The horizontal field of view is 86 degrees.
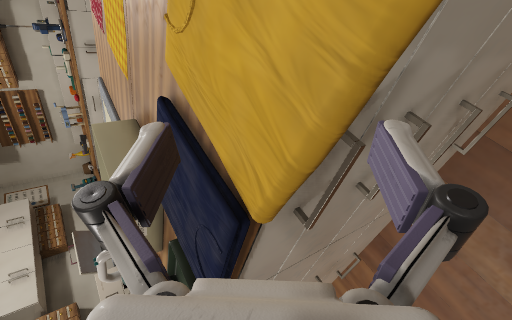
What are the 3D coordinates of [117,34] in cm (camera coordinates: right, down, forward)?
(-33.2, -30.1, 65.7)

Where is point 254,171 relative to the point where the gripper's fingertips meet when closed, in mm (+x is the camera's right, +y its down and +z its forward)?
(-9, 19, 90)

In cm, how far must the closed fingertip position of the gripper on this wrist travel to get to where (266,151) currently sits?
7.0

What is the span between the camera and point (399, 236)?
110.6cm

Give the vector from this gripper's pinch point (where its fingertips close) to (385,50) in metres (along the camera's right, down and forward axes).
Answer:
(0.051, -0.040, -0.013)

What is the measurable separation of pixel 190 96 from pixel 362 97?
21.3 centimetres

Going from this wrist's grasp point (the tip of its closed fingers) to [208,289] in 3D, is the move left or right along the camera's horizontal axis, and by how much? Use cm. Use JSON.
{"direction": "left", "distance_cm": 1.8}

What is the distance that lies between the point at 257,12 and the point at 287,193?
127 millimetres

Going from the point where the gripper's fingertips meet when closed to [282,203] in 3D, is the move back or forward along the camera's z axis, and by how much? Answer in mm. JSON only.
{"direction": "forward", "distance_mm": 84}

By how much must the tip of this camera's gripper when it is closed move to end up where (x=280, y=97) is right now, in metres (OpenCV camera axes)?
(0.009, -0.032, 0.044)

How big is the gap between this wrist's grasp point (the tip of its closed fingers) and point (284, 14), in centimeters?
8.1

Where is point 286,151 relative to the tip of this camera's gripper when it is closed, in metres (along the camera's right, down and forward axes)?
(0.013, 0.004, 0.050)

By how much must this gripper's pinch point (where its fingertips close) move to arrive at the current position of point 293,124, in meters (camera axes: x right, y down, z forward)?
(0.016, -0.013, 0.039)

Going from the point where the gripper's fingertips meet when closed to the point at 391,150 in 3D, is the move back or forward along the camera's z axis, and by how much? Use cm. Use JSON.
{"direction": "back", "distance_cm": 2.6}

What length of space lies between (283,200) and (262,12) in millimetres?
133

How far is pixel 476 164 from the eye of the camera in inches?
33.10

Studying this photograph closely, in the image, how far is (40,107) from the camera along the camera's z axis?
3.010m

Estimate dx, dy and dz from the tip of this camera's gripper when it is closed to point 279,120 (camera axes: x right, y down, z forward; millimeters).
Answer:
(8, -17, 49)

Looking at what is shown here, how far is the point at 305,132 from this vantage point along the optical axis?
0.548ft

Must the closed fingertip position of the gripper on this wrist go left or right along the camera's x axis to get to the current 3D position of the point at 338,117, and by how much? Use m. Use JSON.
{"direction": "right", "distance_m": 0.038}
